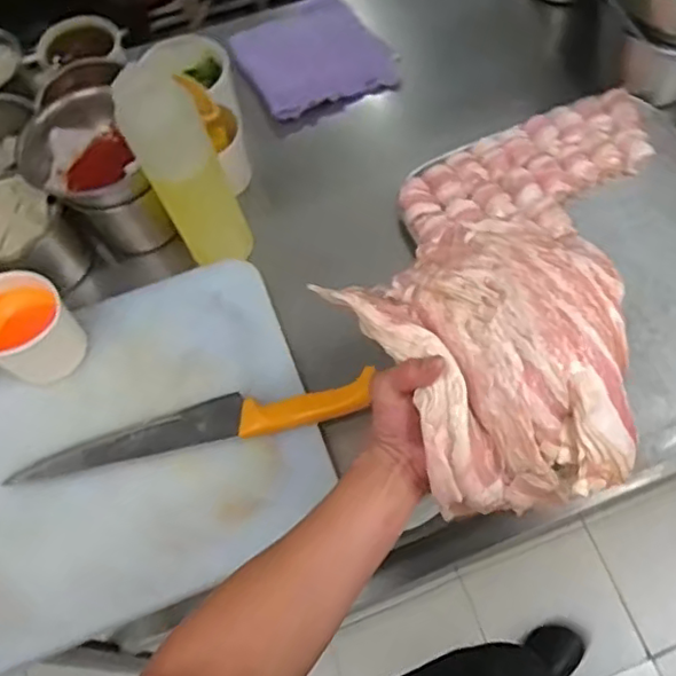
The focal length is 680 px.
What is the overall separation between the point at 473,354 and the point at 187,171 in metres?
0.378

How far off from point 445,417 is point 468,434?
21mm

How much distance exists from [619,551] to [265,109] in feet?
3.455

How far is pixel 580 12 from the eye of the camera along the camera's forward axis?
0.982 m

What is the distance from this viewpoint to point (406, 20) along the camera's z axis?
3.411 feet

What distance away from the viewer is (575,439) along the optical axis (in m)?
0.478

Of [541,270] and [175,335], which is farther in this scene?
[175,335]

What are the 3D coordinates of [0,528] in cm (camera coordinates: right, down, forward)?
(-29.6, 17.6, 67.0)

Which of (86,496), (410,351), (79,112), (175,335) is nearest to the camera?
(410,351)

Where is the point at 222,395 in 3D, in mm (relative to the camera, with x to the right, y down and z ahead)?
(-107, 61, 707)

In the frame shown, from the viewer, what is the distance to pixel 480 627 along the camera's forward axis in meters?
1.303

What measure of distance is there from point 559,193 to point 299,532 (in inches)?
19.86

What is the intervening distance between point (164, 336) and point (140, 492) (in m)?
0.165

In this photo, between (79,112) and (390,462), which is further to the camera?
(79,112)

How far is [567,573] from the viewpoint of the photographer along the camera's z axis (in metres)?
1.317

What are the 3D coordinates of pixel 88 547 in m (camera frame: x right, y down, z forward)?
(-0.217, 0.191, 0.652)

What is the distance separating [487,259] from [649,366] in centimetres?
28.6

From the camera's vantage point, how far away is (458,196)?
2.608ft

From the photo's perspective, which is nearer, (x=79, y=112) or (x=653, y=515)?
(x=79, y=112)

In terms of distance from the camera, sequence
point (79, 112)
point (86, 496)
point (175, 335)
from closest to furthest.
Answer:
point (86, 496) → point (175, 335) → point (79, 112)

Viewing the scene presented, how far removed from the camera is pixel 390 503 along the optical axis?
49.6cm

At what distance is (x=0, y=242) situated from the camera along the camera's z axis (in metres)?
0.785

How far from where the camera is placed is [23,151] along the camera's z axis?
805 millimetres
